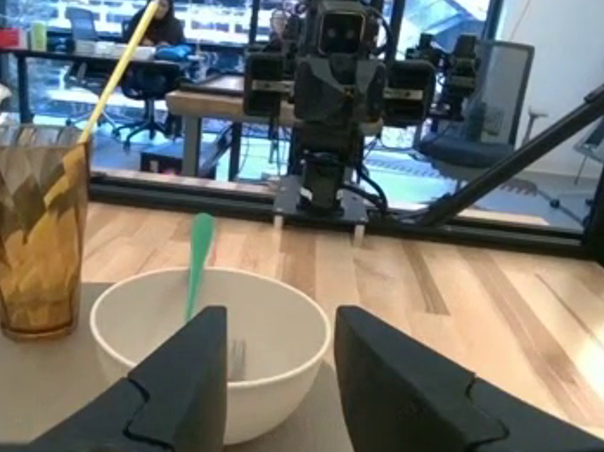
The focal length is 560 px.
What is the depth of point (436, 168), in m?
3.17
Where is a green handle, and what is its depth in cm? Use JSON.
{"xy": [205, 222], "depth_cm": 44.4}
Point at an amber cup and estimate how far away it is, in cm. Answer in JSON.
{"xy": [28, 156], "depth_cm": 38.7}
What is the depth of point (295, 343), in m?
0.38
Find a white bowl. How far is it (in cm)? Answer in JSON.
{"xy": [277, 321], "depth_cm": 40.4}
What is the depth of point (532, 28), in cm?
390.4
